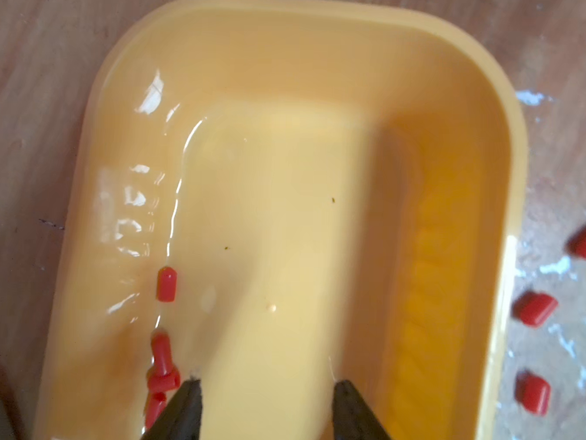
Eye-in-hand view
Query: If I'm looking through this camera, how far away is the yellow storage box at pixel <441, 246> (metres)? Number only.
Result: 0.148
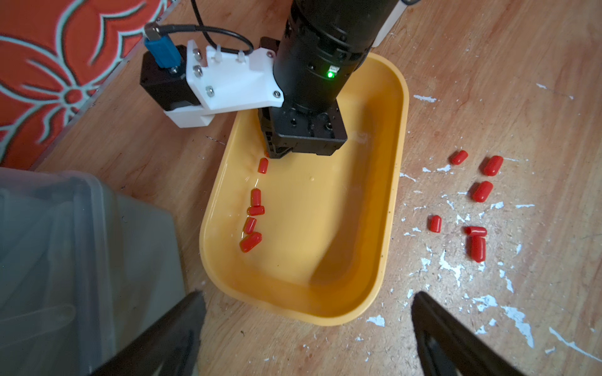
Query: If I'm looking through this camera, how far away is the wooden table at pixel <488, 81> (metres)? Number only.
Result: 0.270
